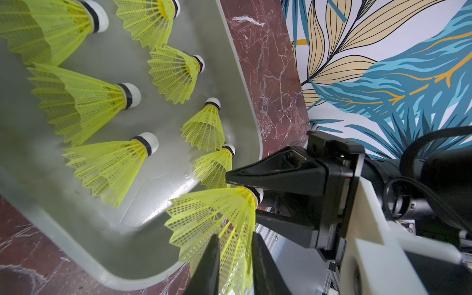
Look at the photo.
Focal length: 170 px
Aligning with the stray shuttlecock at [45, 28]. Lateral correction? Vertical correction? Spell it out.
fourteen centimetres left, then eleven centimetres up
